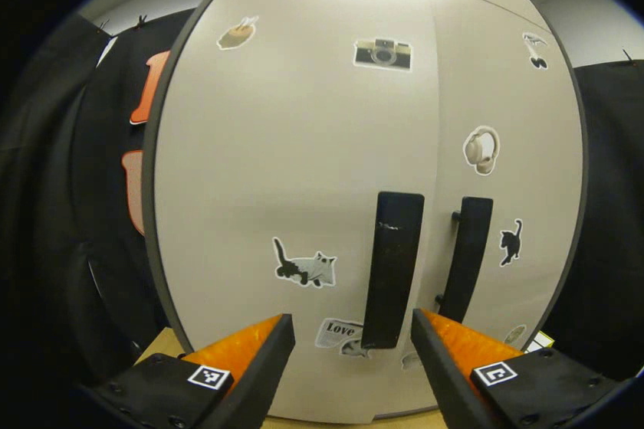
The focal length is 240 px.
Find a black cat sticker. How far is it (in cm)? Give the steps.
Position in the image: (308, 271)
Endpoints: (276, 257), (334, 276)
Apparent size = √((334 - 276)² + (276 - 257)²) = 61 px
Actual size ≈ 5.6 cm
Distance = focal length · actual size / apparent size = 240 · 5.6 / 61 = 22.0 cm
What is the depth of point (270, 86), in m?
0.18
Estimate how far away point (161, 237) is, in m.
0.20
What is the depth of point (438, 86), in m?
0.19
